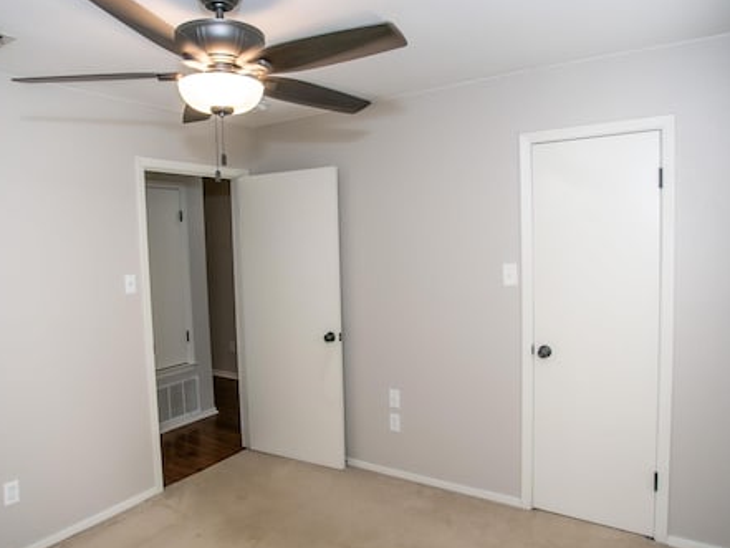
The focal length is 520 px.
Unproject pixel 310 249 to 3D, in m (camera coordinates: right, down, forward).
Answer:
(-0.37, -0.16, 3.47)

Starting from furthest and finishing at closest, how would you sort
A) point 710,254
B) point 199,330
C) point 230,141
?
point 199,330 → point 230,141 → point 710,254

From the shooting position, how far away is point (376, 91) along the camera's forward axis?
304 cm

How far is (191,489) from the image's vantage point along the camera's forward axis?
321cm

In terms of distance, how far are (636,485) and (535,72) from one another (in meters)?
2.15

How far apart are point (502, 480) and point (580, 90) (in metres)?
2.13

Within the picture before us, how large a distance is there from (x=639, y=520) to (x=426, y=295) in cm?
158

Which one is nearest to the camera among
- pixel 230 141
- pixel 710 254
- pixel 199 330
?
pixel 710 254

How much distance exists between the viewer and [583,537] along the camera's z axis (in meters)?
2.61

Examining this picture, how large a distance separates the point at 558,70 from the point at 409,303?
150 centimetres

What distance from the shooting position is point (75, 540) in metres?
2.67

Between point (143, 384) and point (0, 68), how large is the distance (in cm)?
182

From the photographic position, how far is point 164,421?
429cm

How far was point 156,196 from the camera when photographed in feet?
14.3

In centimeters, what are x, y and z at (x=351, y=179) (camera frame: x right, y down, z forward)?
(-9, -62, 341)

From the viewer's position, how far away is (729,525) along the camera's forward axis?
2.40 metres

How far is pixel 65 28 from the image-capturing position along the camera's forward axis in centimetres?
198

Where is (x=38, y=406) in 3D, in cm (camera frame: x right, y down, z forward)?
(-166, 68, 260)

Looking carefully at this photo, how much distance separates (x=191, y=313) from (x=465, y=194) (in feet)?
9.30

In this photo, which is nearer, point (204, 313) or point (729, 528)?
point (729, 528)

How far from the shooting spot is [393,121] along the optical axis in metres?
3.20

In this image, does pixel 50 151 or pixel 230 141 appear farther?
pixel 230 141

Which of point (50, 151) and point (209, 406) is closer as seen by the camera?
point (50, 151)
